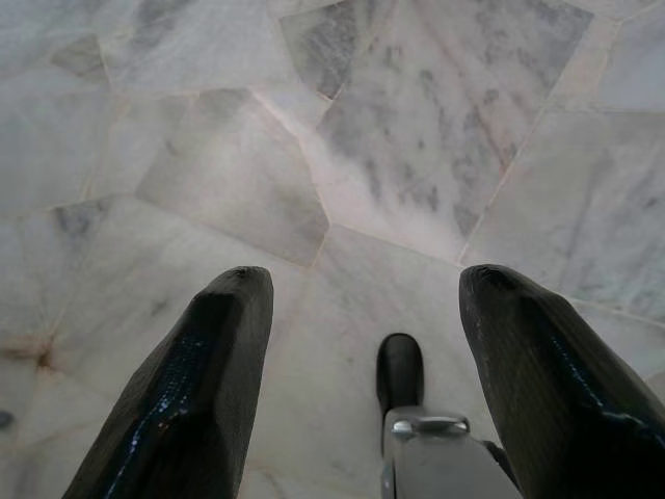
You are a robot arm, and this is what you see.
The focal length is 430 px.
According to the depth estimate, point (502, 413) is 79 mm from the camera.
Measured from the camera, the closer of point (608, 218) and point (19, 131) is point (608, 218).
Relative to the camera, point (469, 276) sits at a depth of 100 mm.
